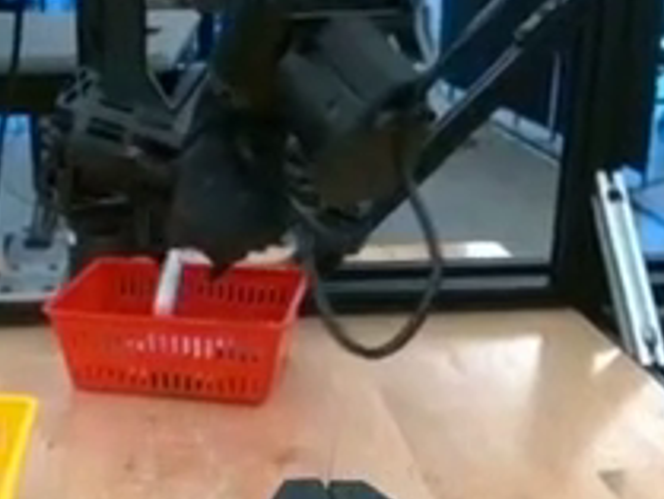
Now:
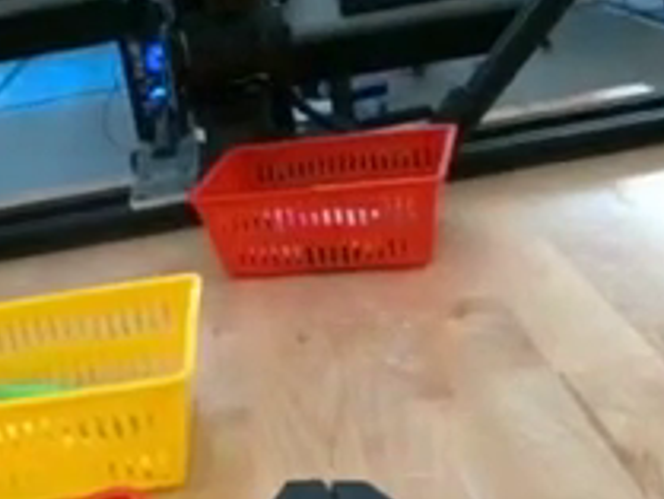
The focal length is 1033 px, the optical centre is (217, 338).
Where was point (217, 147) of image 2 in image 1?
[85, 254]
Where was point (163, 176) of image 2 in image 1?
[31, 269]
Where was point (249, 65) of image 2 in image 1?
[123, 185]
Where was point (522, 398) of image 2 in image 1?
out of view
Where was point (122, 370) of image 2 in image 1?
out of view
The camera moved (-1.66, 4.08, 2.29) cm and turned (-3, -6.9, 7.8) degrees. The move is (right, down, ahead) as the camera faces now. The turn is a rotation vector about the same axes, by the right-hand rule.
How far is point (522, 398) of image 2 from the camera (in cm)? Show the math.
Same point in image 1: out of view, so can't triangulate
Estimated depth ≈ 45.6 cm
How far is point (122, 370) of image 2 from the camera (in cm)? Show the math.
Same point in image 1: out of view, so can't triangulate
Estimated depth ≈ 51.7 cm
